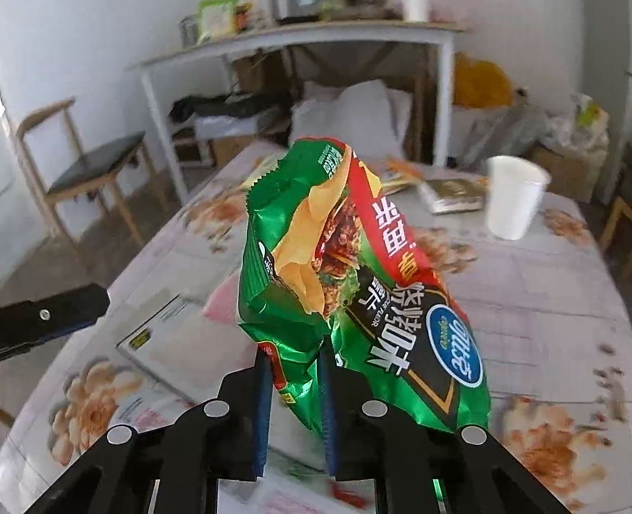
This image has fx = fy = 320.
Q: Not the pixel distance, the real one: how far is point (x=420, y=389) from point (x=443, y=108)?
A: ~84.0 centimetres
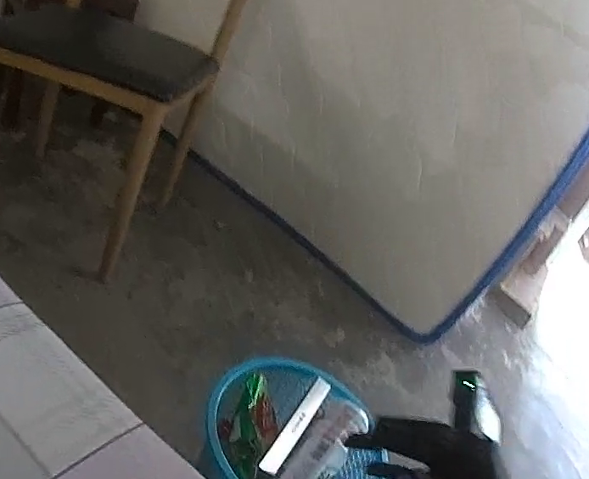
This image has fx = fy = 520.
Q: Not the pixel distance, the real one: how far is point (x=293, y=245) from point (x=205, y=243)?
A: ~26.0 centimetres
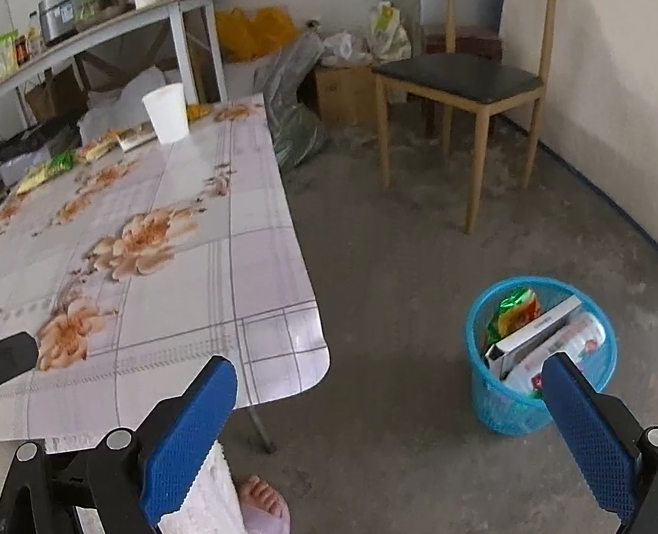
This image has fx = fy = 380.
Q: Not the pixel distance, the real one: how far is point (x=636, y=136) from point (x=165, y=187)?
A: ~119.8 centimetres
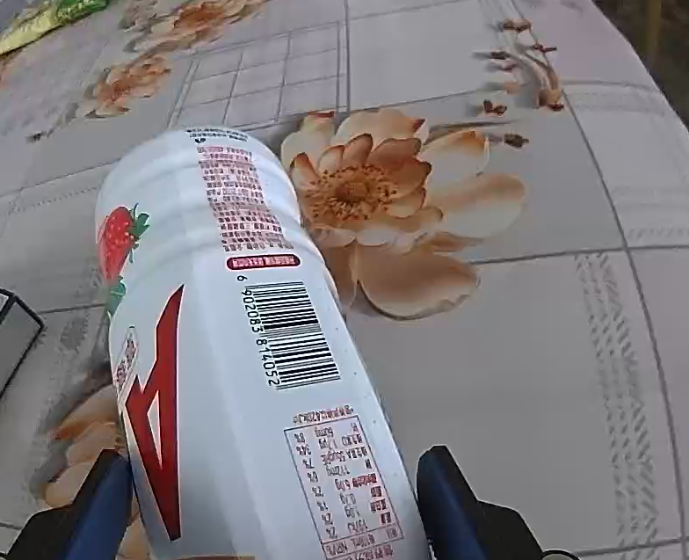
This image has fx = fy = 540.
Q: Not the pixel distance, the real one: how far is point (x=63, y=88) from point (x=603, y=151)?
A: ~33.7 centimetres
